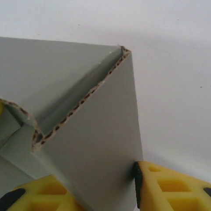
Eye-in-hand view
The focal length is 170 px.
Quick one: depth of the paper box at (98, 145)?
6.4 centimetres

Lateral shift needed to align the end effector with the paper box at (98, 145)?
left: 0.6 centimetres

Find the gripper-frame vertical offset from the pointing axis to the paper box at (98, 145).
up: 3.2 centimetres

